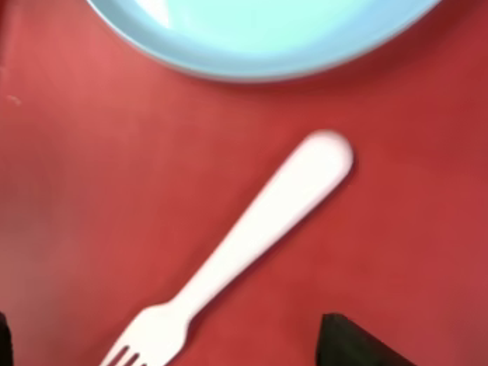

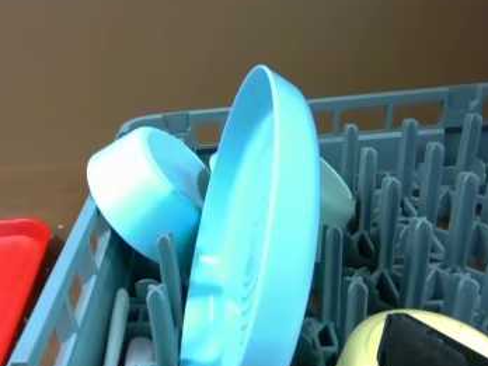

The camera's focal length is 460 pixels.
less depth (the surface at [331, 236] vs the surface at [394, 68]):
The surface at [331, 236]
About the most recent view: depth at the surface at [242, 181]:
29.9 cm
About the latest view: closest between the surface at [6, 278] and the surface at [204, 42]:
The surface at [6, 278]
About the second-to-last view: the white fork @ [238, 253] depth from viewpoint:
20.6 cm
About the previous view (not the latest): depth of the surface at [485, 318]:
20.1 cm
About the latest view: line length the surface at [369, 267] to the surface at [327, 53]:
28.3 cm
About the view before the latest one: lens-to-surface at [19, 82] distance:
22.0 cm
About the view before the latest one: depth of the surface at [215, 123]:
20.8 cm
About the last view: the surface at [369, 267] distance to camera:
39.2 cm
